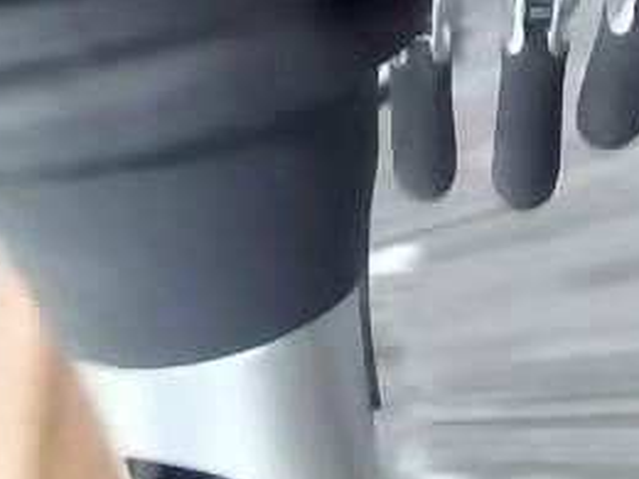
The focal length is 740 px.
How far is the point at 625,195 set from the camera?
0.667 metres

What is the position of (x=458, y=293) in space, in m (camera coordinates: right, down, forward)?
(0.148, 0.057, 0.793)

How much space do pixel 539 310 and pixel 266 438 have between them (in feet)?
2.193

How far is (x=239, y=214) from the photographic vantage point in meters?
0.067

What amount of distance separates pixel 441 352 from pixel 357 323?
2.401ft

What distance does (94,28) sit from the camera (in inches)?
2.15

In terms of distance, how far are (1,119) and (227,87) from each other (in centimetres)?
1.6

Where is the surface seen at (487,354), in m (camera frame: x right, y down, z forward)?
(0.172, 0.117, 0.760)

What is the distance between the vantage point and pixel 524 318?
73.4 cm

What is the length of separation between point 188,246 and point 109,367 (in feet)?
0.084

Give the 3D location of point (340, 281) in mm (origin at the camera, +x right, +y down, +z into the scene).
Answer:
(2, 4, 80)

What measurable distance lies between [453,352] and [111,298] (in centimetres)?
74.2

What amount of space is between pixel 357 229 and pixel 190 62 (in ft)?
0.097

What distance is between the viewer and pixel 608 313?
0.669 m

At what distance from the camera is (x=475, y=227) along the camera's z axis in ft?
2.572

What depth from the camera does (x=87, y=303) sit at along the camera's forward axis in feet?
0.260

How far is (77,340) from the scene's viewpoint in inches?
3.40

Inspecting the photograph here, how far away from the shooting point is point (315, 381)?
89 mm
